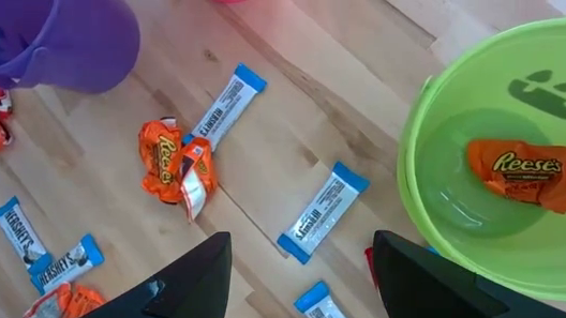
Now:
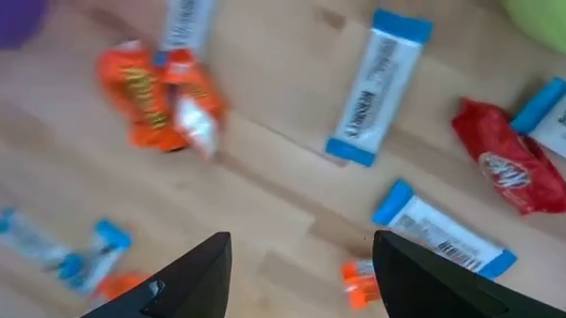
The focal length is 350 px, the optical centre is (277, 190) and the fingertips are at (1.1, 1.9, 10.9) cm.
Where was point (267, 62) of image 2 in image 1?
[257, 167]
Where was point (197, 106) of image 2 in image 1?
[199, 179]
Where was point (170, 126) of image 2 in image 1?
[174, 185]
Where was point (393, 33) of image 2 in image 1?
[344, 179]
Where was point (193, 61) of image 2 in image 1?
[208, 149]
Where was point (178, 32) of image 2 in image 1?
[207, 127]
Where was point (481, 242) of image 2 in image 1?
out of view
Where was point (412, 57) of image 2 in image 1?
[351, 198]
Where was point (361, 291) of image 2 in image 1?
out of view
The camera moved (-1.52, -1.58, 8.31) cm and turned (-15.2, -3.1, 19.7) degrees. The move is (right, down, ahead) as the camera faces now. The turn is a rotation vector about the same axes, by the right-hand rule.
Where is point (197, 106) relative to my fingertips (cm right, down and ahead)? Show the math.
In image 1: (199, 179)
Lens distortion: small
Corrected for the turn = (199, 179) rotated by (15.2, 3.1, -19.7) degrees = (201, 111)
Parallax in y = 111 - 106 = 5 px, too small to triangulate
Depth ≈ 23.5 cm
Right of the camera = (x - centre x) * depth / focal length = (197 - 277) * 23.5 / 350 = -5.4 cm
Down from the camera = (y - centre y) * depth / focal length = (106 - 190) * 23.5 / 350 = -5.6 cm
From the fingertips = (right, down, depth) - fingertips = (-5.4, -5.6, 23.5) - (1.1, 1.9, 10.9) = (-6.5, -7.5, 12.6) cm
Between the fingers? no
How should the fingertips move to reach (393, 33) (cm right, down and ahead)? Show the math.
In image 1: (344, 179)
Lens distortion: small
Corrected for the turn = (344, 179) rotated by (15.2, 3.1, -19.7) degrees = (343, 57)
Parallax in x = 343 - 393 = -50 px
Pixels from centre = 343 - 277 = 66 px
Depth = (focal length * move right - pixels from centre * move ahead) / parallax = (350 * (-1.52) - 66 * 8.31) / (-50) = (-532 - 548.46) / (-50) = -1080.46 / (-50) = 21.6 cm
Right of the camera ≈ 7.3 cm
Down from the camera ≈ -9.8 cm
From the fingertips = (right, down, depth) - fingertips = (7.3, -9.8, 21.6) - (1.1, 1.9, 10.9) = (6.2, -11.7, 10.7) cm
Between the fingers? no
